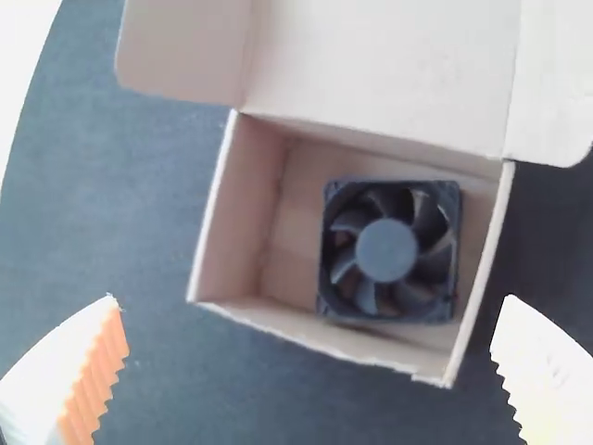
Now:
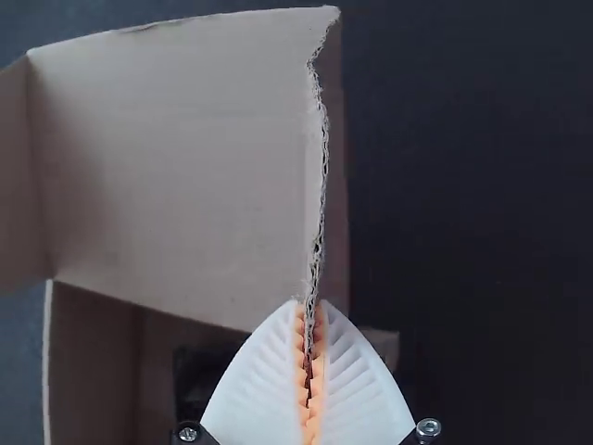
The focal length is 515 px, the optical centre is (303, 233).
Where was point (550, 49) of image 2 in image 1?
out of view
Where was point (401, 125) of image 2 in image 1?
hidden
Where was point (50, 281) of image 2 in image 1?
[235, 112]
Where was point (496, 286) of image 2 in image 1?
hidden
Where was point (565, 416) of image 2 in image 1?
out of view
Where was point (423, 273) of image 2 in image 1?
hidden
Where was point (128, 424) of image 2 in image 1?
[259, 262]
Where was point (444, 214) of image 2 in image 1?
hidden
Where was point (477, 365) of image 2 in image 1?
[556, 219]
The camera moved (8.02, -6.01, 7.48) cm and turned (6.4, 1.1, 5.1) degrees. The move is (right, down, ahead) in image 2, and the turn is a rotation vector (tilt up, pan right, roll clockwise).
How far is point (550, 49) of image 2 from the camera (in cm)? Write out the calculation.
Same point in image 1: out of view, so can't triangulate
Depth by eye ≈ 25.4 cm
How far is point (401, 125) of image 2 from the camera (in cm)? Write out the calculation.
Same point in image 1: hidden, so can't triangulate
Depth by eye ≈ 28.2 cm
